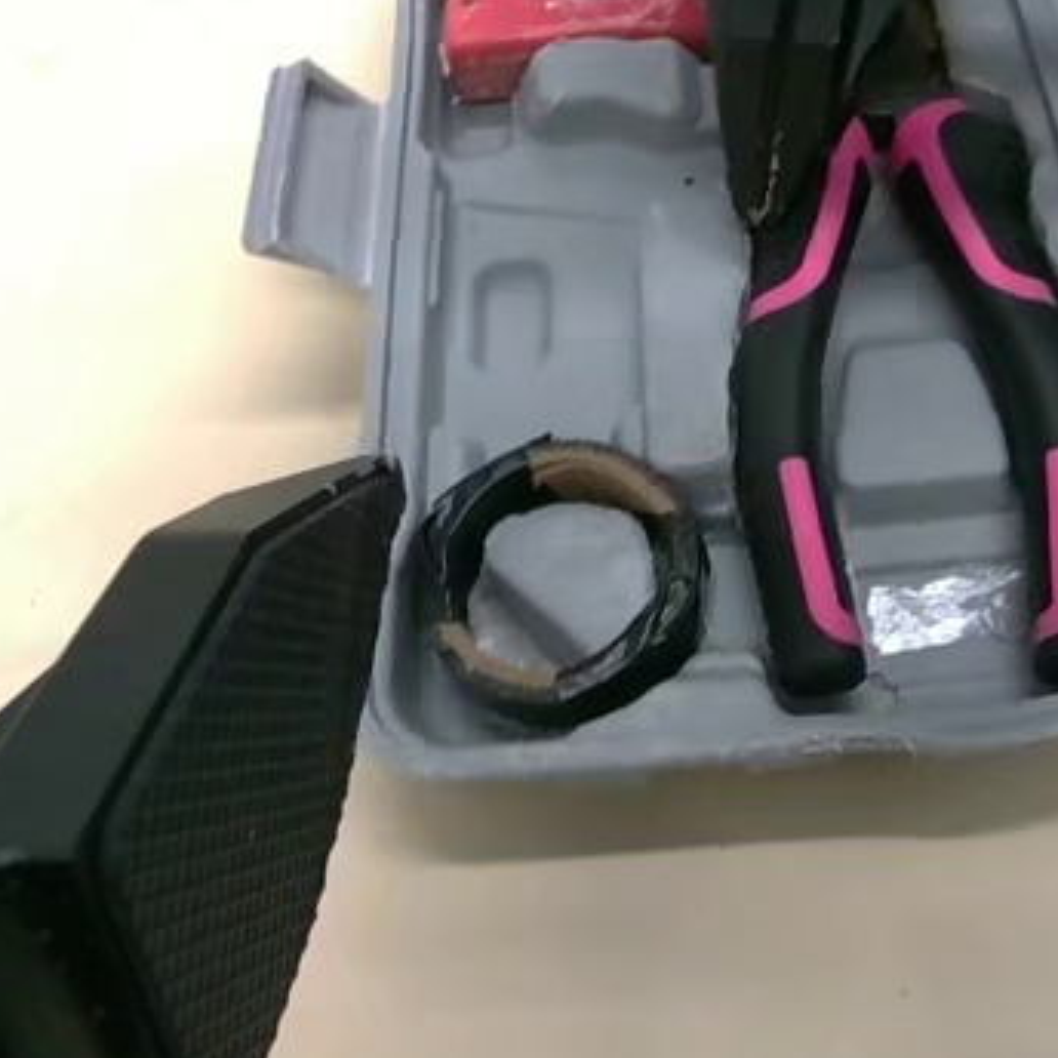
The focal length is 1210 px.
If your eyes travel up the frame, which of the pliers located at [948, 158] or the black tape roll located at [552, 472] is the final one they meet?
the pliers

Suppose the image is rotated so its right edge becomes the top edge. Would the black tape roll located at [552, 472] be below or above the pliers located at [948, 158]?
below

If the arm slides the black tape roll located at [552, 472] to the right in the image, does that move it away from or toward the pliers located at [948, 158]?
toward

Discarding the one that sits lower in the picture, which of the black tape roll located at [552, 472] or the pliers located at [948, 158] is kept?
the pliers

